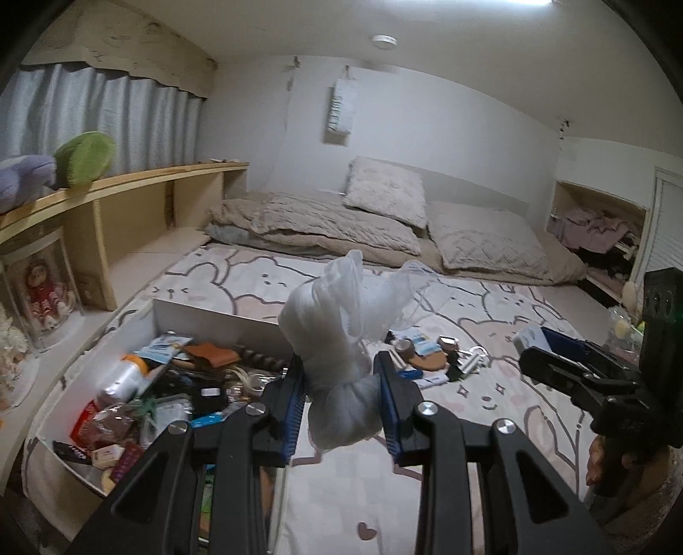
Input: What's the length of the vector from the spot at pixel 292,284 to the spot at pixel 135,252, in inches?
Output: Around 23.3 in, point to point.
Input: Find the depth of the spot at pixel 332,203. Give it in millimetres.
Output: 1069 mm, roughly.
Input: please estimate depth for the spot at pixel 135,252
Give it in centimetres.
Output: Looks like 71.1 cm.
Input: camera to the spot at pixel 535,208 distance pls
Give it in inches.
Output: The camera is 52.5 in from the spot at pixel 535,208.
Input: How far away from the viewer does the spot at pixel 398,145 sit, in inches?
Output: Depth: 46.9 in.
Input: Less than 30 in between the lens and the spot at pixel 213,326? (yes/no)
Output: Yes.
